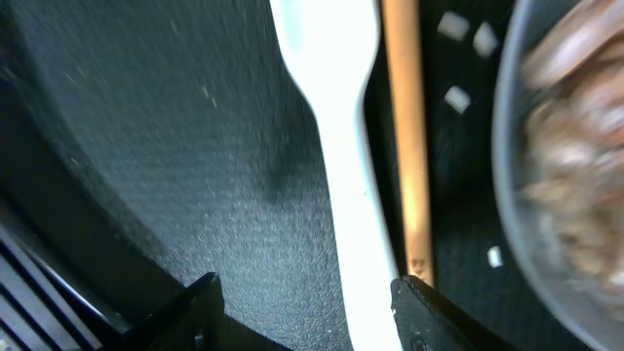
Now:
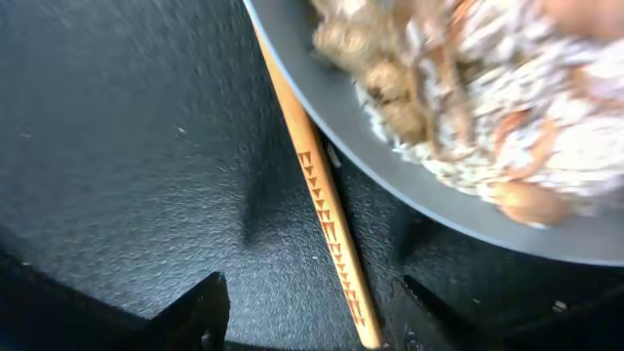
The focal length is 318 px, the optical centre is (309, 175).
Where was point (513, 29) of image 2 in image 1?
out of view
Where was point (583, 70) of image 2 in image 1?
out of view
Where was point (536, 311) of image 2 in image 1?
out of view
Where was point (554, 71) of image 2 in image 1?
out of view
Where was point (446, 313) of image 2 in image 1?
on the gripper
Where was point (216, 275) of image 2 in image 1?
on the gripper
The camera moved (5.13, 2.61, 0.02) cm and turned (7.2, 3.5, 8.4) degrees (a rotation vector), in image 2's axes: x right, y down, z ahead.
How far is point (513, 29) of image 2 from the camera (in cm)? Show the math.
Match in image 1: out of view, so can't triangulate
Estimated depth ≈ 7.1 cm
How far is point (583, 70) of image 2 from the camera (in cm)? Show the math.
Match in image 1: out of view, so can't triangulate
Estimated depth ≈ 7.5 cm
